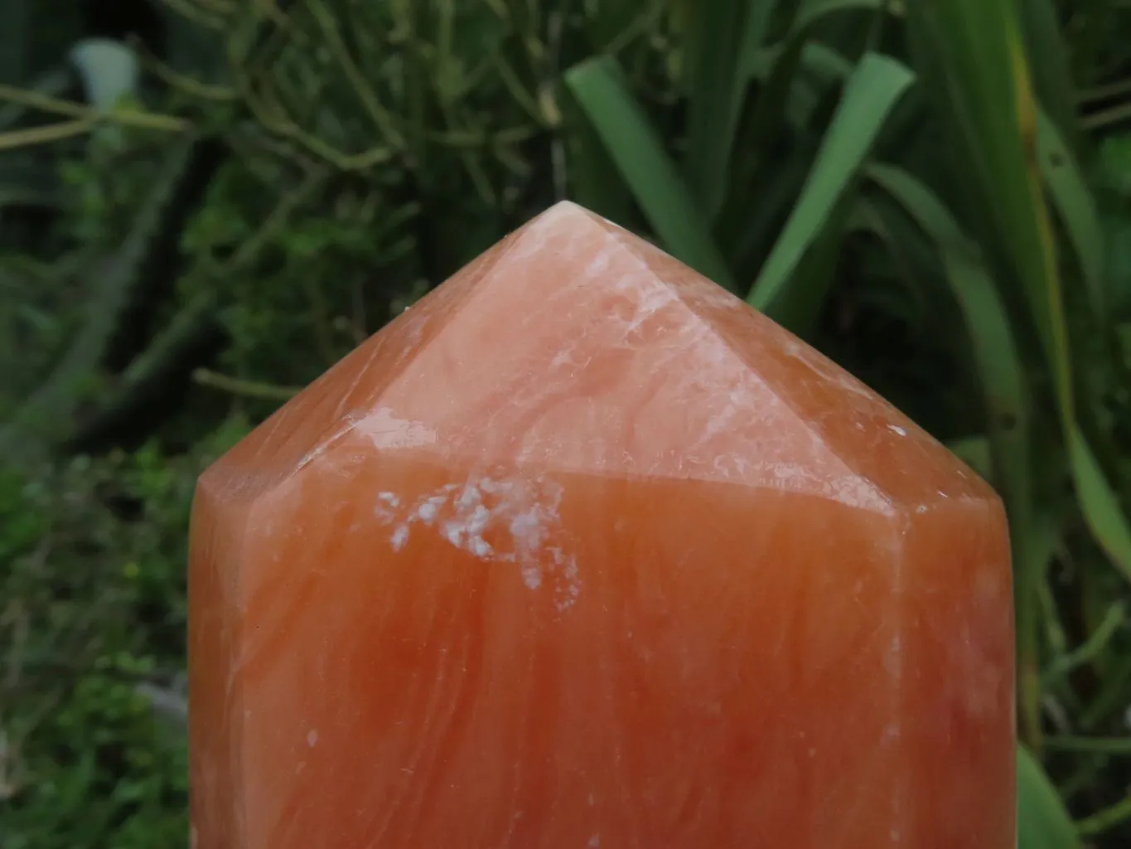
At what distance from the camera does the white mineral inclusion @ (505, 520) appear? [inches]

3.8 in

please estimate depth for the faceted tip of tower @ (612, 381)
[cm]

9.9 cm

